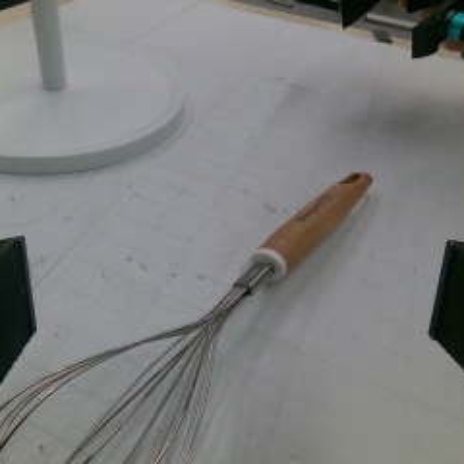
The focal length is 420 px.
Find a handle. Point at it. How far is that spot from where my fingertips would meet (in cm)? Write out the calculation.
Where the fingertips would meet: pixel (225, 260), depth ≈ 11.4 cm
Handle: pixel (292, 240), depth ≈ 21.0 cm
Forward = object depth - fingertip depth = 21.0 - 11.4 = 9.6 cm
Right of the fingertips ≈ 4.2 cm
Down from the fingertips ≈ -0.3 cm
Distance = sqrt(forward^2 + right^2 + down^2) = sqrt(9.6^2 + 4.2^2 + (-0.3)^2) = 10.5 cm
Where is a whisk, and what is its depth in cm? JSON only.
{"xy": [159, 405], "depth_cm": 16.6}
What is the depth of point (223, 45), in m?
0.463
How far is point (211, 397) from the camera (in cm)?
17.0
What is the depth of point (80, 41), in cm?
43.6
